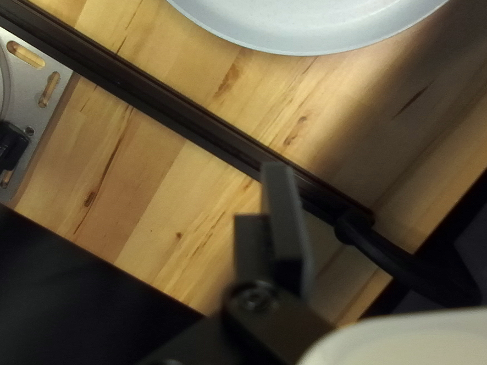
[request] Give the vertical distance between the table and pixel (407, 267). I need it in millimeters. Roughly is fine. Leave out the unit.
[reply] 57
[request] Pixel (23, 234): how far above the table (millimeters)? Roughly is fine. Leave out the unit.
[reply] 0
